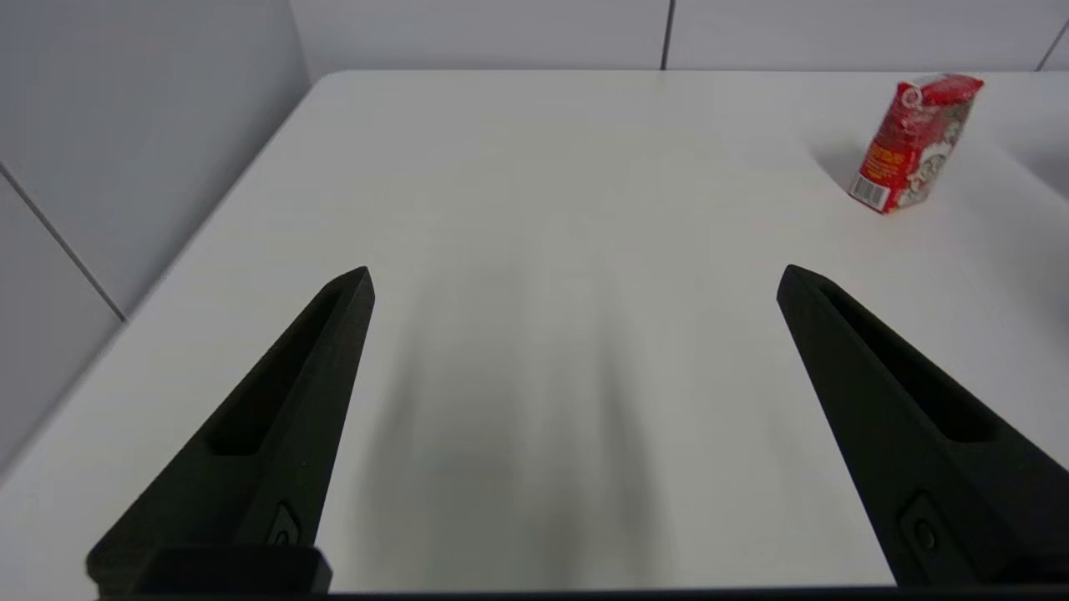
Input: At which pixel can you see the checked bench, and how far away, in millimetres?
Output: I'd need a view that shows the checked bench, and this one doesn't.
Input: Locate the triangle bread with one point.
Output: I don't see the triangle bread anywhere in the frame.
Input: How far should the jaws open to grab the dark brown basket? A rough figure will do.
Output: I can't see the dark brown basket here.
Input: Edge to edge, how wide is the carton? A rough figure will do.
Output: around 54 millimeters
